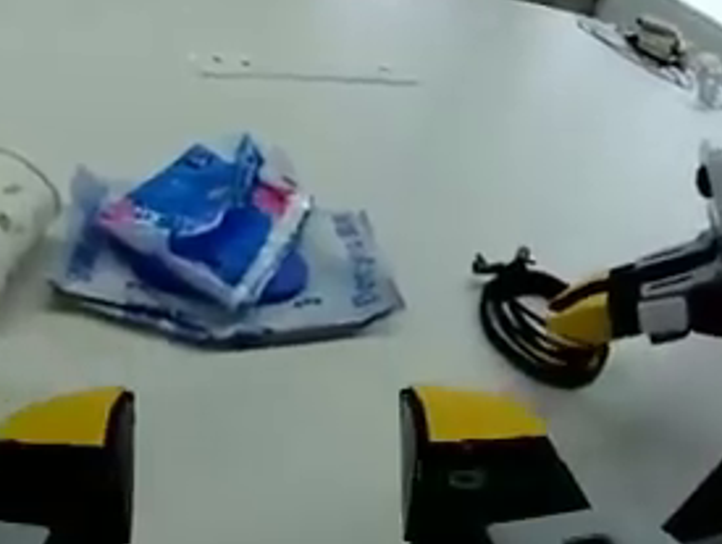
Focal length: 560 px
The distance between the lens and the spot at pixel (177, 137) is 44.2 centimeters.
From where the picture was taken, the spot at pixel (699, 398) is about 39.7 centimeters away.
In this image, the depth of the spot at pixel (400, 153) is roughly 53.6 centimeters.
Comparing the spot at pixel (77, 53) and the spot at pixel (347, 1), the more distant object is the spot at pixel (347, 1).
As the crow flies, the spot at pixel (699, 398) to the spot at pixel (177, 137) is 50.0 centimeters.
Relative to the camera, the spot at pixel (211, 95) sits at a depth of 51.2 centimeters.
In camera coordinates, the spot at pixel (221, 180) has a depth of 37.9 centimeters.
